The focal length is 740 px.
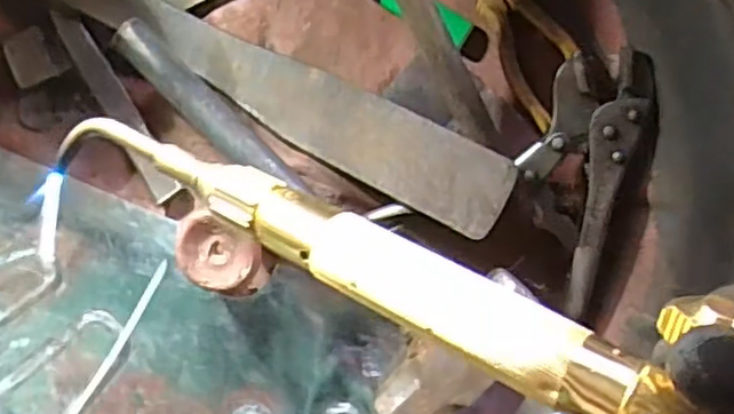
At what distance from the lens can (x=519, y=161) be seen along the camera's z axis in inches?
19.82

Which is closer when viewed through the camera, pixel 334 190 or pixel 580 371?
pixel 580 371

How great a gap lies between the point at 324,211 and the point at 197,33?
0.30 metres

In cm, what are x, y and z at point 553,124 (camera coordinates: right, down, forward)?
(12.7, -5.7, 50.2)

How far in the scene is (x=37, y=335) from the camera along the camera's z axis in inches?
22.09

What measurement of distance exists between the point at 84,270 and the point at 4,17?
0.20 m

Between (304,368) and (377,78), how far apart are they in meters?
0.22

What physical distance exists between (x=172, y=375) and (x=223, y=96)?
208mm

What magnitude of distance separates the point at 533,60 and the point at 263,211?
0.996 ft

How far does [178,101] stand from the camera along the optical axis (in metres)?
0.49

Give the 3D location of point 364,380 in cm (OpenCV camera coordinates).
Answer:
(-0.2, 12.6, 54.2)

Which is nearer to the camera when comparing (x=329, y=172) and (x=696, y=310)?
(x=696, y=310)

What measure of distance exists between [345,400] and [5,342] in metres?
0.26

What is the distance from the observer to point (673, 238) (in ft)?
1.61

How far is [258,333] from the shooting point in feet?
1.77

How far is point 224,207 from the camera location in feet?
0.98

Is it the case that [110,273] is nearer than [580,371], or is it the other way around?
[580,371]

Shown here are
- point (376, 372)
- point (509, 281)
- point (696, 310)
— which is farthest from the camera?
point (376, 372)

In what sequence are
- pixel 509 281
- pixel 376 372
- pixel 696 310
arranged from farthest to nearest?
pixel 376 372 → pixel 509 281 → pixel 696 310

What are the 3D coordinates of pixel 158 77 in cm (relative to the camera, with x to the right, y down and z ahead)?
(-13.9, -8.7, 49.5)

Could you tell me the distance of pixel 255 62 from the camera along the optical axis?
1.721 ft

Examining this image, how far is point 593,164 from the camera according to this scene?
0.50 m

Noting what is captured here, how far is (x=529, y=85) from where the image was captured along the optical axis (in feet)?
1.72
